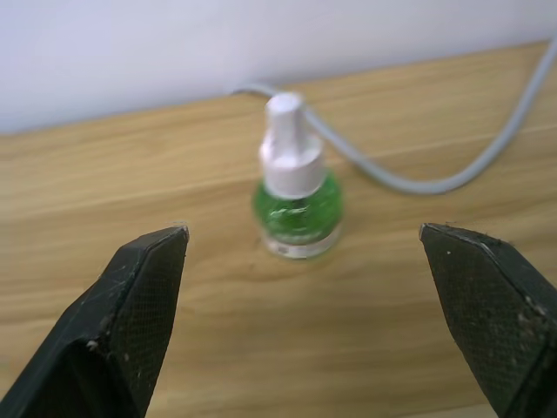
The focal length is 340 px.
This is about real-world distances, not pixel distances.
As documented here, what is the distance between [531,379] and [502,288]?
16mm

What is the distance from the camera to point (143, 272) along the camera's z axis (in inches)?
2.72

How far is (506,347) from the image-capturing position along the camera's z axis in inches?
2.57

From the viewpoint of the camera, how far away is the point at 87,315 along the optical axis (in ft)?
0.192

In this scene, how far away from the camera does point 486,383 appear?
72 mm

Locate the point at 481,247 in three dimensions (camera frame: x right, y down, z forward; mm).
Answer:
(44, 9, 74)

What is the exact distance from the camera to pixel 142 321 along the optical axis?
0.221 feet

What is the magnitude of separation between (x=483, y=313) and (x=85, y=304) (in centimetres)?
7.9

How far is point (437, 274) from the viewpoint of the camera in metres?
0.093

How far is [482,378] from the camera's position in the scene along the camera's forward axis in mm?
73

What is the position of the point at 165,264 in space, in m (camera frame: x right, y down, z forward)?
(-0.026, 0.014, 0.081)

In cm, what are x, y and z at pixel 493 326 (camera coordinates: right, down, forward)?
(4.4, 2.4, 6.9)

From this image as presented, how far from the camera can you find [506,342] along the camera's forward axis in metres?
0.065

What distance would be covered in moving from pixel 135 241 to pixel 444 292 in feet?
0.261

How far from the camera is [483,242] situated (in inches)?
2.96
